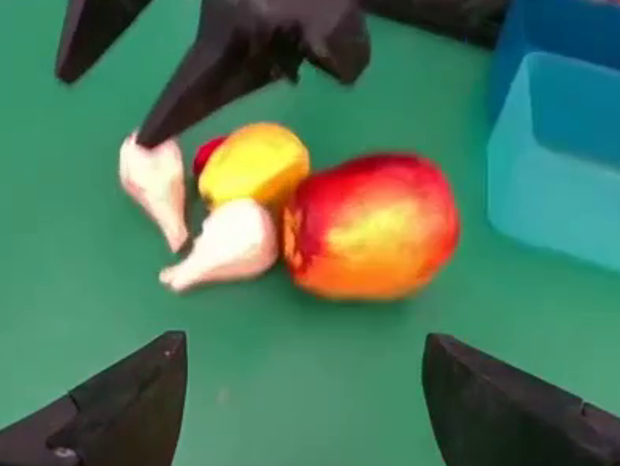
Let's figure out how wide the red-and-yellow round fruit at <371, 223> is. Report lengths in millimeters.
83mm
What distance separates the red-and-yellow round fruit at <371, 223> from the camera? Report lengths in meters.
0.233m
